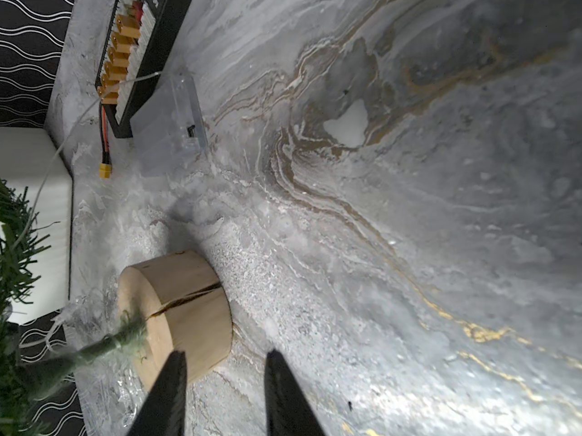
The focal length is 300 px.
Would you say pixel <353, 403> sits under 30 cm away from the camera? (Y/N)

Y

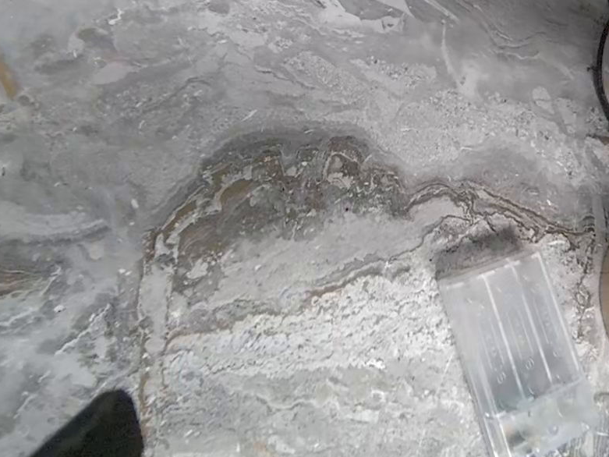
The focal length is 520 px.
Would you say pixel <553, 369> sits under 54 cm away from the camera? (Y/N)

Y

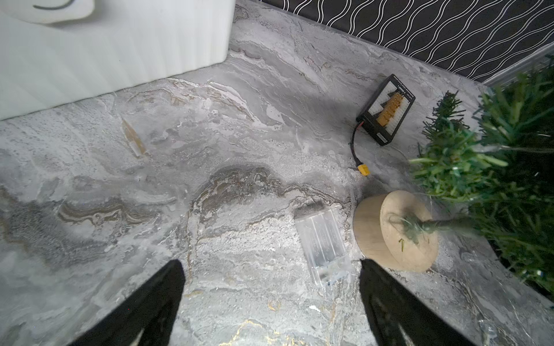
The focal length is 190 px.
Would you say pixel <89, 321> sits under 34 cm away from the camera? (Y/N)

Y

